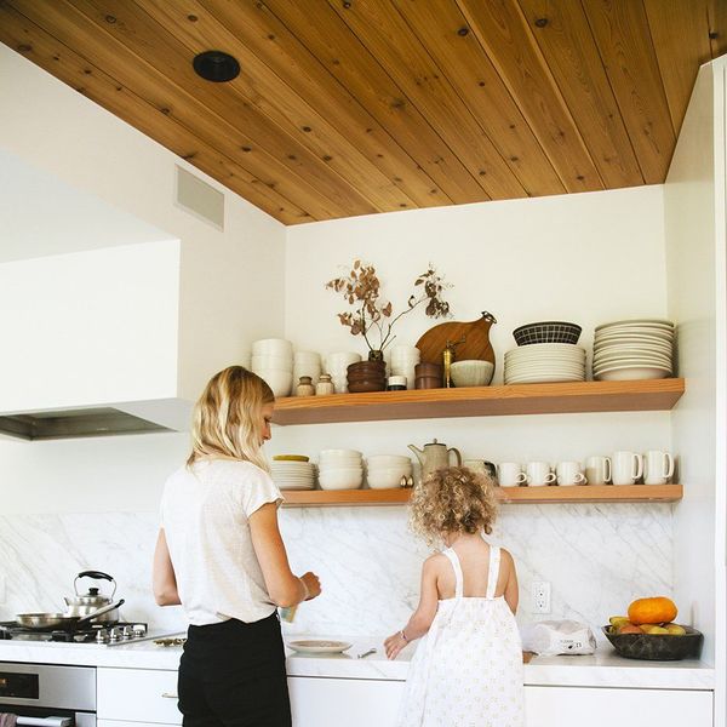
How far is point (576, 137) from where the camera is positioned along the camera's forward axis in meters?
3.27

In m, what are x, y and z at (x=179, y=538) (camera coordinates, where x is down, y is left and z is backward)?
(0.45, 0.48, -2.55)

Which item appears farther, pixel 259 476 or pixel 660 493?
pixel 660 493

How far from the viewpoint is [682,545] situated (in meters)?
3.21

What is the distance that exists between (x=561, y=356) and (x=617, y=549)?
0.72 meters

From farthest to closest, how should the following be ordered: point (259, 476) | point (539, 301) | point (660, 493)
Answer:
point (539, 301) → point (660, 493) → point (259, 476)

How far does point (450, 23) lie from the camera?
256 cm

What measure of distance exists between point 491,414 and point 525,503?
1.15 feet

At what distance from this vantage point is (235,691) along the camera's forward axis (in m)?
2.52

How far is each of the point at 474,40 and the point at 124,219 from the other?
4.21 feet

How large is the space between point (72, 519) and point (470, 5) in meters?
2.68

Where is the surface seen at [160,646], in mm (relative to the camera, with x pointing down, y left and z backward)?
(936, 672, -3252)

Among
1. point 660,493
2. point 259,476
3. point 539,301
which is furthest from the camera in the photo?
point 539,301

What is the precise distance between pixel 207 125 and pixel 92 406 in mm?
1068

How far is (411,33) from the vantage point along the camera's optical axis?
261cm

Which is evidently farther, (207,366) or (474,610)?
(207,366)

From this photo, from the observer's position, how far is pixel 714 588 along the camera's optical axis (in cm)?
261

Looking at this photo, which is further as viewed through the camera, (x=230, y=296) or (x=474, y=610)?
(x=230, y=296)

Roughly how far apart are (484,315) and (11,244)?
1.75 metres

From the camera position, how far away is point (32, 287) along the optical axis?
3643 millimetres

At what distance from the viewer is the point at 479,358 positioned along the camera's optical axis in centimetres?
373

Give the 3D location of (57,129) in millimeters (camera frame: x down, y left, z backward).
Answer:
(-680, 887, -2850)

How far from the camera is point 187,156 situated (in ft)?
11.4
